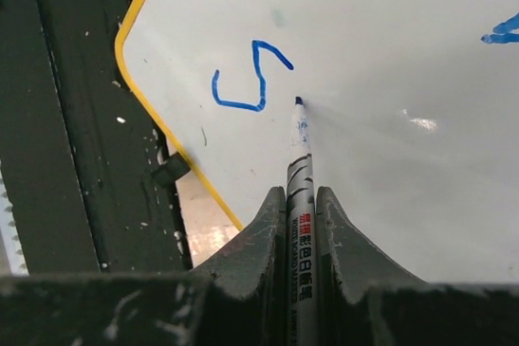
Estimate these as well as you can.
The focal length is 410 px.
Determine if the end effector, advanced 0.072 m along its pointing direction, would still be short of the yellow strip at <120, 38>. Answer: Yes.
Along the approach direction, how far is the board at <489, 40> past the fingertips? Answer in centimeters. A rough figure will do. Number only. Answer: 3
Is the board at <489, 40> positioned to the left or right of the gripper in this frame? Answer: right
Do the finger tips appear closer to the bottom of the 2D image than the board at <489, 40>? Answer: Yes.
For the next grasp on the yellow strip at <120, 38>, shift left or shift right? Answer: left
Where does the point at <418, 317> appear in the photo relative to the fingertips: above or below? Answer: Below.
